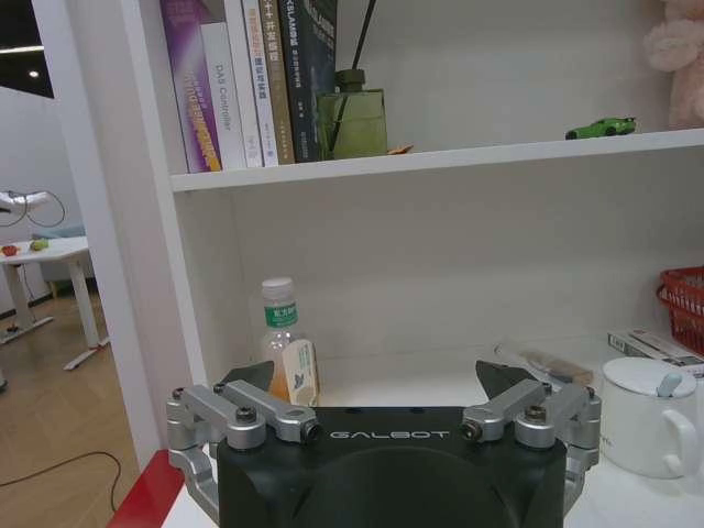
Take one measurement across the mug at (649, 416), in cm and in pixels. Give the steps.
Real size: about 12.2 cm
Edges: (649, 359), (649, 476)
Size in pixels = 476 - 359 = 117 px
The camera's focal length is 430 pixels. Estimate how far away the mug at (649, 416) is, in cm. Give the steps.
Depth = focal length * real size / size in pixels = 430 * 12.2 / 117 = 44.8 cm
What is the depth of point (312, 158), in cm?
53.7
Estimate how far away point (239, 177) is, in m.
0.486
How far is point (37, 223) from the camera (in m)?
4.119
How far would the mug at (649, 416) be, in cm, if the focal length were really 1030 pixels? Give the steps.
Depth = focal length * real size / size in pixels = 1030 * 12.2 / 117 = 107.4 cm
